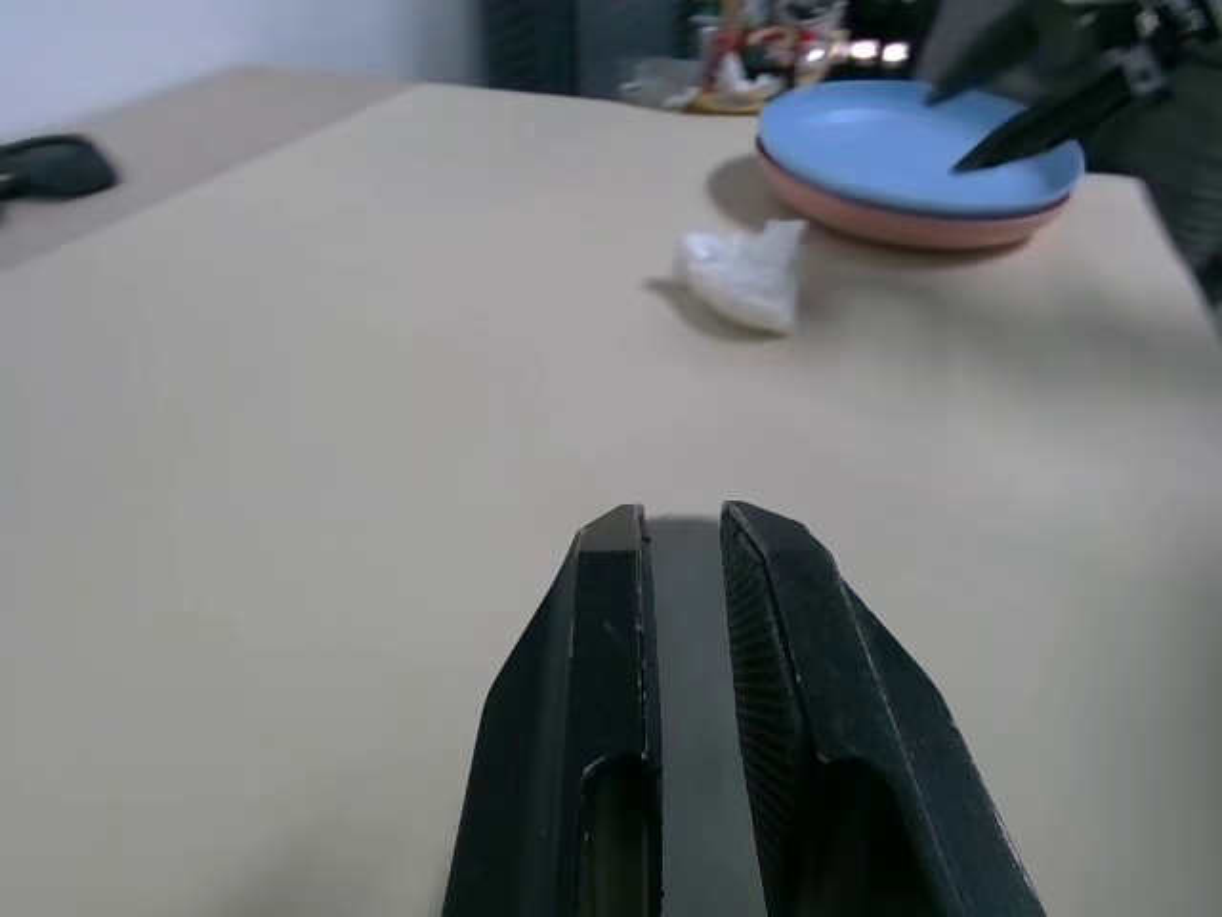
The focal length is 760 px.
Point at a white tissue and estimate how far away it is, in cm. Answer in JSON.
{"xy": [745, 276], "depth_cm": 34.2}
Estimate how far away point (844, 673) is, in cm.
6.4
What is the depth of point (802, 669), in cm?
6.3
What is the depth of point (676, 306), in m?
0.357
